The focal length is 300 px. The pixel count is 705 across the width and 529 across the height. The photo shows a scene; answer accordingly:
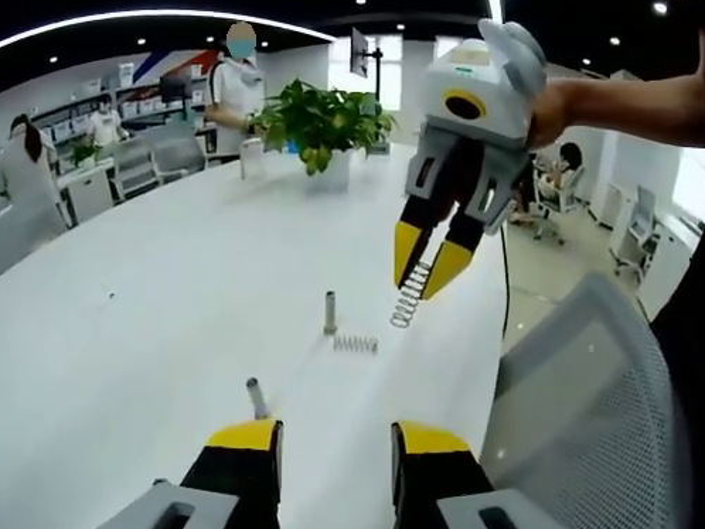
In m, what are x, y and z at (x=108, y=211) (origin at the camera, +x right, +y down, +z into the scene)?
(-0.858, -0.208, 0.793)

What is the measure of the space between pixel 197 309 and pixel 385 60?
6.15 metres

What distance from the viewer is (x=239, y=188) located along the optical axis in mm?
901

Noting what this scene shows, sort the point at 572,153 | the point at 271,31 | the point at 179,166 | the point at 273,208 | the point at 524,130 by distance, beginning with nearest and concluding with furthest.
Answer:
1. the point at 524,130
2. the point at 273,208
3. the point at 179,166
4. the point at 572,153
5. the point at 271,31

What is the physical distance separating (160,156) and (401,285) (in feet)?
7.70

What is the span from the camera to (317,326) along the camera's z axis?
1.245 feet

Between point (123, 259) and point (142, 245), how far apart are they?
66 mm

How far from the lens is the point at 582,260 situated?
2341 mm

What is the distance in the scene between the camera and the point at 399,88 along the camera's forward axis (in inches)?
196.81

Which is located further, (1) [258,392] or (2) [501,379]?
(2) [501,379]

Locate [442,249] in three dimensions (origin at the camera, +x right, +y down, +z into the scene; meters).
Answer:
(0.063, -0.011, 0.203)

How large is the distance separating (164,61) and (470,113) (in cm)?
663.0

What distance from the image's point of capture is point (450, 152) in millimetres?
204

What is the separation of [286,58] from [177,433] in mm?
7035

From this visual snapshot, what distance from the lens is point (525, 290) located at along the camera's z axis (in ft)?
6.18

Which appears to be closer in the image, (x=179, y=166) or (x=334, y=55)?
(x=179, y=166)

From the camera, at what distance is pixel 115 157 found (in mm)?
2020

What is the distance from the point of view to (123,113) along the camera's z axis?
366.3 centimetres

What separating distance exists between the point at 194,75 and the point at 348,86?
3113 millimetres

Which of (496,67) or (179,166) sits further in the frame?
(179,166)

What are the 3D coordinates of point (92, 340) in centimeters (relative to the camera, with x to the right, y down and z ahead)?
(-38.5, 10.4, 31.0)

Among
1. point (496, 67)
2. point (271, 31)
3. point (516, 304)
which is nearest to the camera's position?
point (496, 67)

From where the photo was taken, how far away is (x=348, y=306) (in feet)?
1.37
